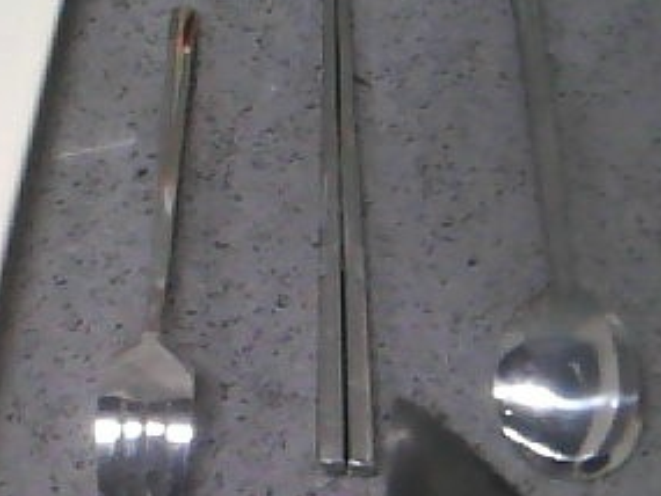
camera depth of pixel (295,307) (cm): 31.3
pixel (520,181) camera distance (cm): 34.5
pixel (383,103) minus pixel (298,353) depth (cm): 5.4
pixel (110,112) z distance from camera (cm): 34.9
